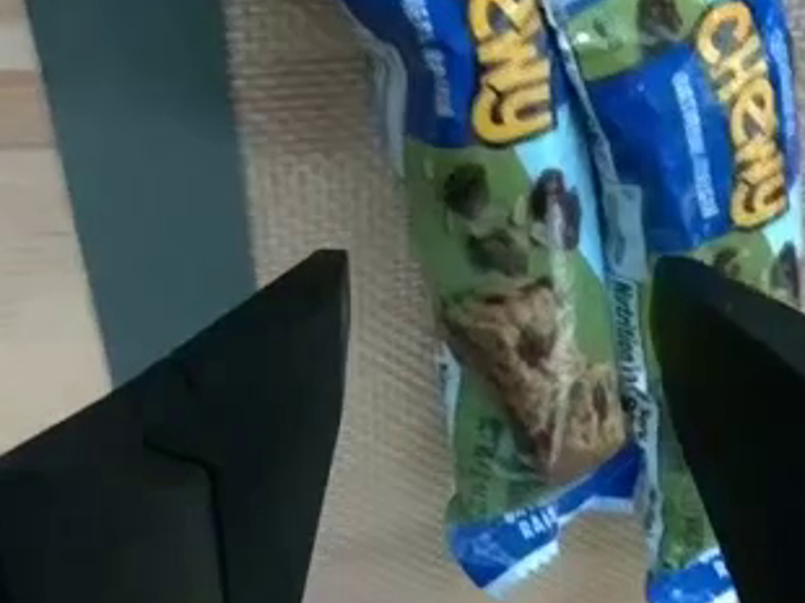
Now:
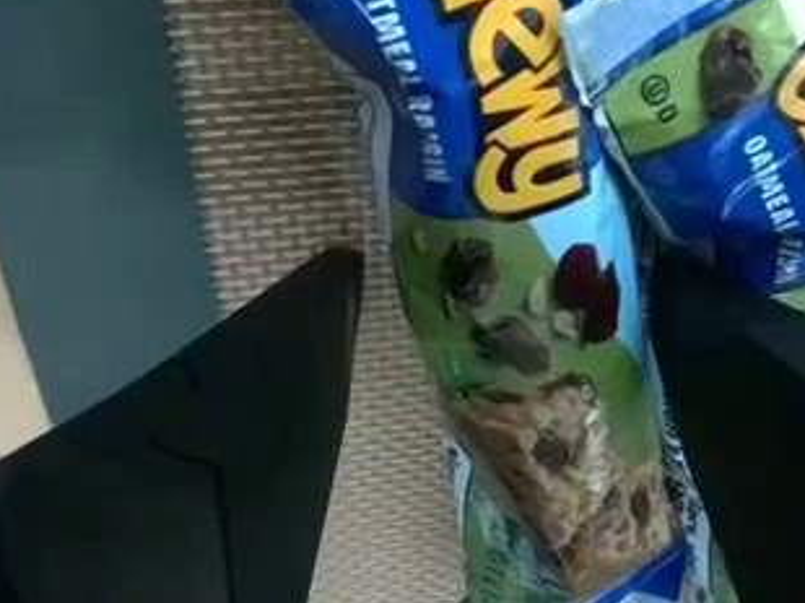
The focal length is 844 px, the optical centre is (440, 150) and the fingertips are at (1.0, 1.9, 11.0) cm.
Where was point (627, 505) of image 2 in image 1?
[589, 398]
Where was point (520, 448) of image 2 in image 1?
[505, 344]
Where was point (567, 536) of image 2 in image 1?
[542, 423]
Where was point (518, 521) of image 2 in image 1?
[501, 416]
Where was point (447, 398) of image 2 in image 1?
[444, 307]
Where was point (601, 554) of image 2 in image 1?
[568, 442]
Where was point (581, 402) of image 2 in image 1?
[553, 301]
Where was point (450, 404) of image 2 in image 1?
[446, 312]
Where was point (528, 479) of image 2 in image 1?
[511, 372]
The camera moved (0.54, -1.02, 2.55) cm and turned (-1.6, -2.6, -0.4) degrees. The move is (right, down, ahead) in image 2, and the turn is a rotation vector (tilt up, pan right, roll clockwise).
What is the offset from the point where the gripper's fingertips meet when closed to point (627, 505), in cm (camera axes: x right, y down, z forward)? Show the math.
In image 1: (589, 398)
Lens distortion: small
With the camera's turn undone = (589, 398) rotated by (1.6, 2.6, 0.4) degrees = (626, 376)
Shift in y = 376 − 505 = -129 px
Pixels from centre = 376 − 150 = 226 px
Depth = (focal length × move down − pixels from centre × move ahead) ÷ shift = (844 × (-1.02) − 226 × 2.55) ÷ (-129) = (-860.88 − 576.3) ÷ (-129) = -1437.18 ÷ (-129) = 11.1 cm
Right of the camera = (x − centre x) × depth ÷ focal length = (627 − 440) × 11.1 ÷ 844 = 2.5 cm
Down from the camera = (y − centre y) × depth ÷ focal length = (505 − 150) × 11.1 ÷ 844 = 4.7 cm
From the fingertips = (right, down, depth) − fingertips = (2.5, 4.7, 11.1) − (1.0, 1.9, 11.0) = (1.5, 2.8, 0.1) cm
Between the fingers? no
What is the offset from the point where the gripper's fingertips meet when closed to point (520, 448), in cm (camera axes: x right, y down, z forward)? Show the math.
In image 1: (505, 344)
Lens distortion: small
With the camera's turn undone = (505, 344) rotated by (1.6, 2.6, 0.4) degrees = (542, 321)
Shift in y = 321 − 448 = -127 px
Pixels from centre = 321 − 150 = 171 px
Depth = (focal length × move down − pixels from centre × move ahead) ÷ shift = (844 × (-1.02) − 171 × 2.55) ÷ (-127) = (-860.88 − 436.05) ÷ (-127) = -1296.93 ÷ (-127) = 10.2 cm
Right of the camera = (x − centre x) × depth ÷ focal length = (520 − 440) × 10.2 ÷ 844 = 1.0 cm
Down from the camera = (y − centre y) × depth ÷ focal length = (448 − 150) × 10.2 ÷ 844 = 3.6 cm
From the fingertips = (right, down, depth) − fingertips = (1.0, 3.6, 10.2) − (1.0, 1.9, 11.0) = (0.0, 1.7, -0.8) cm
Between the fingers? maybe
